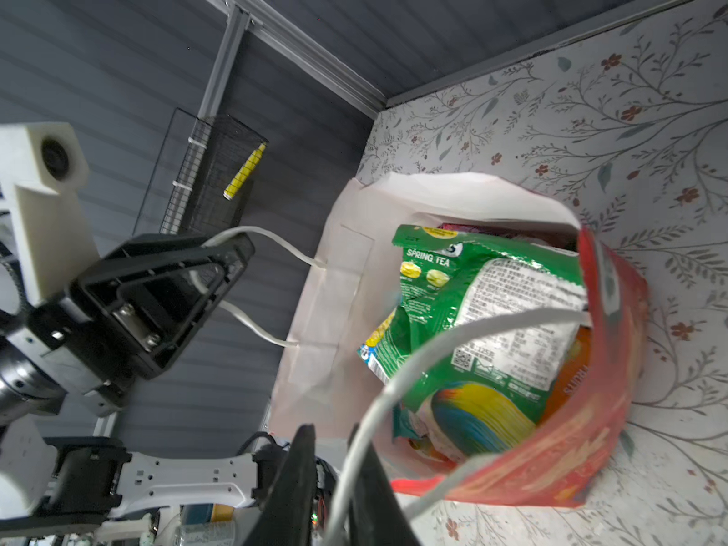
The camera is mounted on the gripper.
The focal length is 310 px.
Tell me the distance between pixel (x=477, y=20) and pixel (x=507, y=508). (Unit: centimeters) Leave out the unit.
61.3
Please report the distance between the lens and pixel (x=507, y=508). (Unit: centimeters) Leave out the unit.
34.8
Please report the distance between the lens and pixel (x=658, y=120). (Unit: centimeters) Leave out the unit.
33.4
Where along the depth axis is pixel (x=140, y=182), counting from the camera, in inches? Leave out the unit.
22.2
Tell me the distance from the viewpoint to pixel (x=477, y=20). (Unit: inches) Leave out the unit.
19.1
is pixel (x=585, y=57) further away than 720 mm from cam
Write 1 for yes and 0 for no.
0
